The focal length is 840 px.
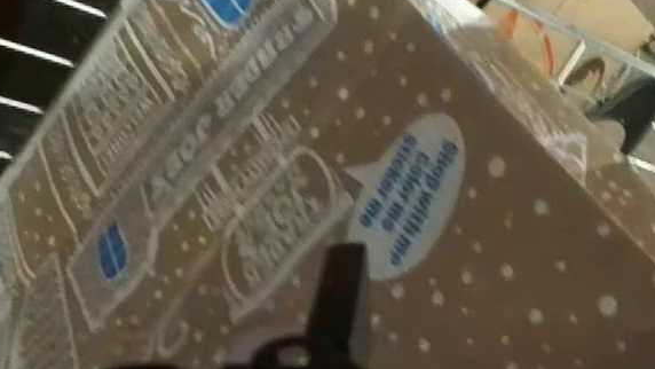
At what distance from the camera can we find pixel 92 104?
409 millimetres

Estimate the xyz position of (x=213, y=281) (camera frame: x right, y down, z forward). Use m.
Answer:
(-0.038, 0.034, 0.298)

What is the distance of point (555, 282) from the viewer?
0.20 meters

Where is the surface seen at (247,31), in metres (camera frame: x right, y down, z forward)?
(-0.031, -0.061, 0.343)

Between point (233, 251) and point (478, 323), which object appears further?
point (233, 251)

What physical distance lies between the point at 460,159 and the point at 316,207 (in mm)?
58

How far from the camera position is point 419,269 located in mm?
232

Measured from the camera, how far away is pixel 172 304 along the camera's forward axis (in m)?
0.31

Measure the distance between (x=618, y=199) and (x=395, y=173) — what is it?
7.1cm

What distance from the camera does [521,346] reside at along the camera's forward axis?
200 mm

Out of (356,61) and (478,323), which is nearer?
(478,323)

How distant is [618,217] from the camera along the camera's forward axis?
0.641 feet

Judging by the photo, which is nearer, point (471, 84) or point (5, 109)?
point (471, 84)

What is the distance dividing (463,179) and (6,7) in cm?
48.4

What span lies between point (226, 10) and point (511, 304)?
20.5cm

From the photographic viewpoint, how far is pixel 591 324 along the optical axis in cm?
18.8

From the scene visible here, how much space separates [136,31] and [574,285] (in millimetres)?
269

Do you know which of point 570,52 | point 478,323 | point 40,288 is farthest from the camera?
point 570,52

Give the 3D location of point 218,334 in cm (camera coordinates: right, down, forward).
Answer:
(-3.5, 4.9, 28.4)

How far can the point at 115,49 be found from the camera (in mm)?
410

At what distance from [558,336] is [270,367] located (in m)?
0.10

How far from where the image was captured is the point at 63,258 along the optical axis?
381mm

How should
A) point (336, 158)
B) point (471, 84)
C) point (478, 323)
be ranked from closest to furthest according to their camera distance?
point (478, 323)
point (471, 84)
point (336, 158)
